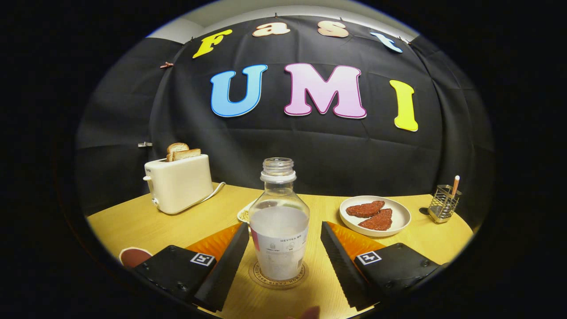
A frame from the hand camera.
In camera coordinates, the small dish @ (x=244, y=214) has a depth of 329 millimetres.
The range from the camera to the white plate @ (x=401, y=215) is 276 millimetres.
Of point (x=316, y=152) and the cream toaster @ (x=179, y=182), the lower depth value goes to the cream toaster @ (x=179, y=182).
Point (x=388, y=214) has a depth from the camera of 292 millimetres.
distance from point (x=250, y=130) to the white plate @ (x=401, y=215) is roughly 648 millimetres
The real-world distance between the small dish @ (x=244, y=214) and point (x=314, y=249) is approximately 198 millimetres.
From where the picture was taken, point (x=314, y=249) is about 203 millimetres away.
